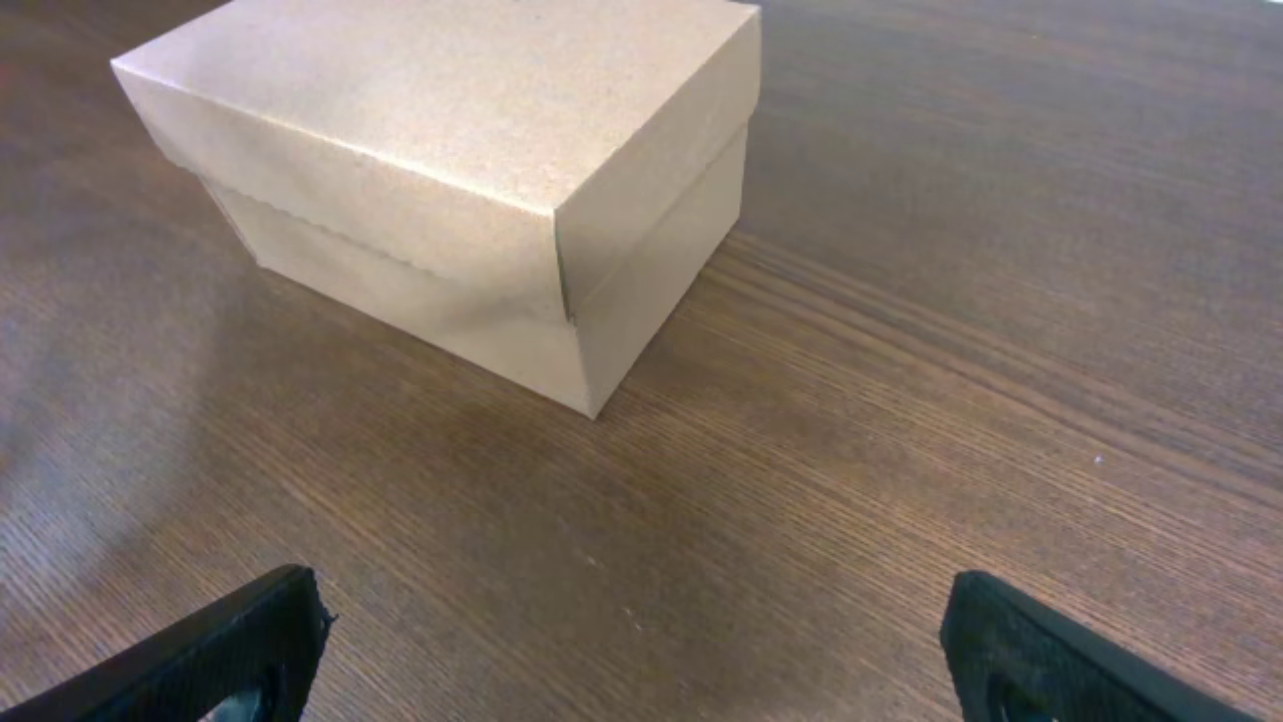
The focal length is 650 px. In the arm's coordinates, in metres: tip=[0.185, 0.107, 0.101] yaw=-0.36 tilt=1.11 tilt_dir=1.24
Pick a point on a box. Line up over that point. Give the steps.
Box: at (466, 157)
Spot straight below the gripper: below the picture
Offset right in the picture ~ -0.049 m
Offset up in the picture ~ 0.127 m
Picture right, in the arm's axes = (cos(yaw), sin(yaw)) = (cos(-0.36), sin(-0.36)) = (0.936, -0.352)
Picture up, in the arm's axes = (-sin(yaw), cos(yaw)) = (0.352, 0.936)
Move = offset right * picture right + offset up * picture up = -0.049 * (0.936, -0.352) + 0.127 * (0.352, 0.936) = (-0.001, 0.136) m
Goal = tip + move = (0.185, 0.107) + (-0.001, 0.136) = (0.184, 0.243) m
Distance to move = sqrt((-0.001)**2 + 0.136**2) = 0.136 m
Lined up to begin with (within 0.02 m)? 0.136 >= 0.02, so no
